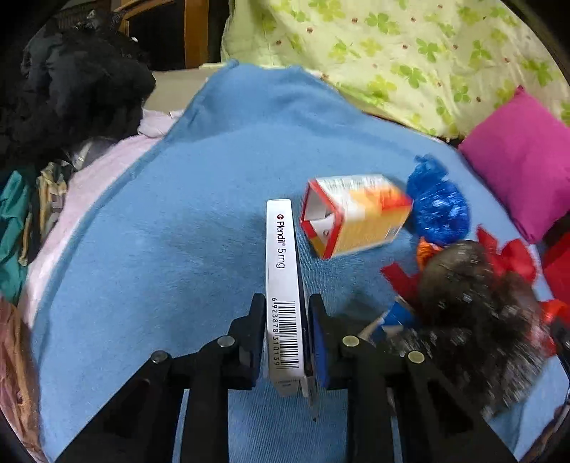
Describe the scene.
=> A black gripper holds a slim white box above a bed with a blue cover. An orange and white box and some crumpled, shiny items lie to the right. Dark clothing is piled on the left, and a pale fabric with a green leafy pattern is at the back.
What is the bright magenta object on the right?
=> A pillow or cushion
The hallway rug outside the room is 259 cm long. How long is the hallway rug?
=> The hallway rug is 259 cm long.
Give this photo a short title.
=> Gripper Holding a Box Over a Bed
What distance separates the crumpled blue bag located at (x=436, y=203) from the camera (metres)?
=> 0.167
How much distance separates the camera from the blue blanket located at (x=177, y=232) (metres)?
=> 0.181
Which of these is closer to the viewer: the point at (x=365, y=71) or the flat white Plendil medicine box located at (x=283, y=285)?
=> flat white Plendil medicine box located at (x=283, y=285)
